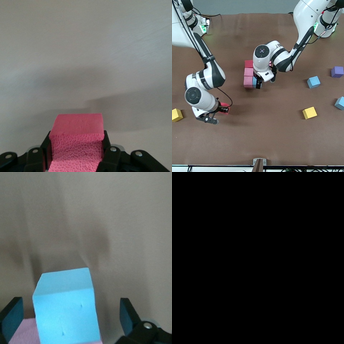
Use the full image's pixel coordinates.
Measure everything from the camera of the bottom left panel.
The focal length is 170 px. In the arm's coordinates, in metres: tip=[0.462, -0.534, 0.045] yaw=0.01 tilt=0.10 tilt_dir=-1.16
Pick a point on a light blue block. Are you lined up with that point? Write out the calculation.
Light blue block: pixel (65, 309)
Spot straight below the gripper: (71, 307)
Offset right in the picture ≈ -0.005 m
Offset up in the picture ≈ 0.007 m
Picture right, in the arm's axes = (cos(yaw), sin(yaw)) = (cos(0.01), sin(0.01)) = (1.000, 0.010)
Picture up, in the arm's axes = (-sin(yaw), cos(yaw)) = (-0.010, 1.000)
Move = offset right × picture right + offset up × picture up = -0.005 × (1.000, 0.010) + 0.007 × (-0.010, 1.000) = (-0.005, 0.007) m
Goal = tip + move = (0.462, -0.534) + (-0.005, 0.007) = (0.457, -0.527) m
Length of the move = √((-0.005)² + 0.007²) = 0.009 m
Lined up (within 0.02 m)? 0.009 < 0.02, so yes
